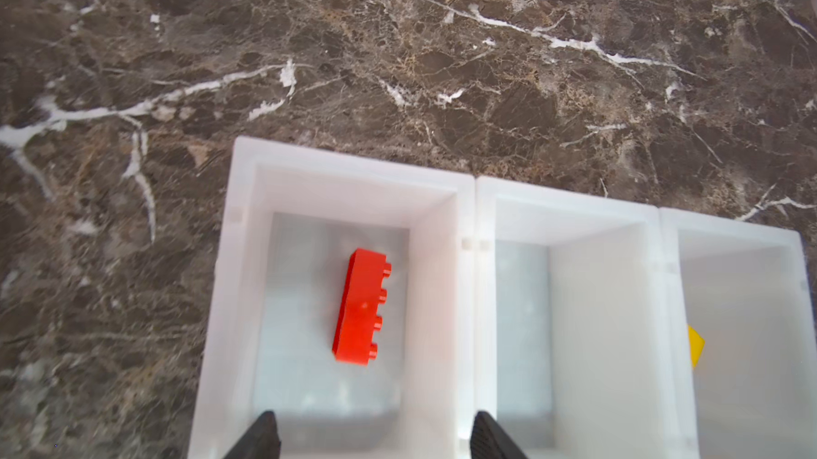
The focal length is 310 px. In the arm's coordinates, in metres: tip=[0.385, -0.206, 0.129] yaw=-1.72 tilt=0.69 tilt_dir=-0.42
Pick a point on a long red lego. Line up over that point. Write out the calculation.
Long red lego: pixel (360, 307)
Where the gripper would land: (332, 370)
Error right in the image: about 0.012 m
Error up in the image: about 0.038 m
Image right, in the arm's axes = (cos(yaw), sin(yaw)) = (cos(-1.72), sin(-1.72)) = (-0.149, -0.989)
Image up, in the arm's axes = (-sin(yaw), cos(yaw)) = (0.989, -0.149)
Move = error right * image right + error up * image up = 0.012 * (-0.149, -0.989) + 0.038 * (0.989, -0.149) = (0.036, -0.018) m
Goal = tip + move = (0.385, -0.206) + (0.036, -0.018) = (0.421, -0.224) m
Length of the move = sqrt(0.036^2 + (-0.018)^2) = 0.040 m
Already lined up (within 0.02 m)? 0.040 >= 0.02, so no
